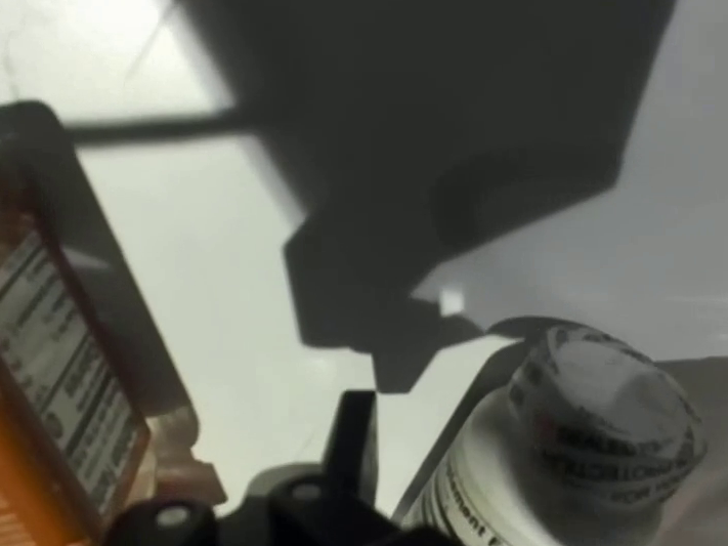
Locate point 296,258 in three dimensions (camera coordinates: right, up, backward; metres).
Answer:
(-0.014, 0.003, -0.160)

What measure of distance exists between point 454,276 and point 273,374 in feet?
0.161

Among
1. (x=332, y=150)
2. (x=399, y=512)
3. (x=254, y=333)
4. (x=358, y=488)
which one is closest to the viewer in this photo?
(x=358, y=488)

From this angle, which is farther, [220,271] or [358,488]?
[220,271]

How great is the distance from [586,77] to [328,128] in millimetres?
49

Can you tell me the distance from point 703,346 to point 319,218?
9.6 cm

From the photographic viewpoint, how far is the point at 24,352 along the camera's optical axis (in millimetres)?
135

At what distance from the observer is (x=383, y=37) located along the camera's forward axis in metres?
0.136

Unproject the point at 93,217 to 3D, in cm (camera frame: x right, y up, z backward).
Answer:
(-5.3, 1.1, -15.6)

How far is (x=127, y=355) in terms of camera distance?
6.71 inches

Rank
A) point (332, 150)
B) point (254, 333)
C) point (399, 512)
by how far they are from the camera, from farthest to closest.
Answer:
point (399, 512), point (254, 333), point (332, 150)

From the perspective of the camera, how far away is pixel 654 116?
0.467ft

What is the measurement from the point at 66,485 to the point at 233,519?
3.9 centimetres

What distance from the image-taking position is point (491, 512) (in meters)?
0.144

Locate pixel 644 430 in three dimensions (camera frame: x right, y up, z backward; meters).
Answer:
(0.053, -0.030, -0.135)

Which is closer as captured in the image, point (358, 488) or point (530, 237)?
point (358, 488)

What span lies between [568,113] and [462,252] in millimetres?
36

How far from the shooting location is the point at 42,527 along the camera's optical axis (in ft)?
0.455

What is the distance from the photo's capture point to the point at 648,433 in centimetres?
13.5

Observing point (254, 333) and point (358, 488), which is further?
point (254, 333)

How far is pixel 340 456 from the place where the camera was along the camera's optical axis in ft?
0.421

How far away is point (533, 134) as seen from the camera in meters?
0.145
